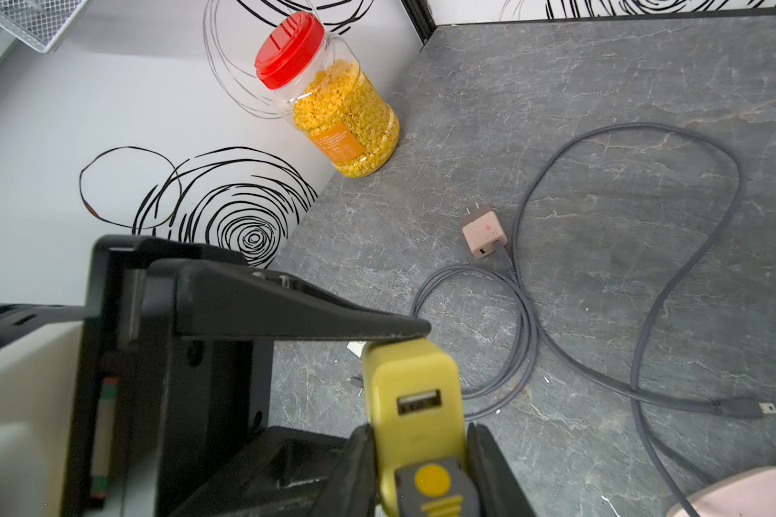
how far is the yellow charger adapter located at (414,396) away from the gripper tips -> Approximately 1.8 cm.
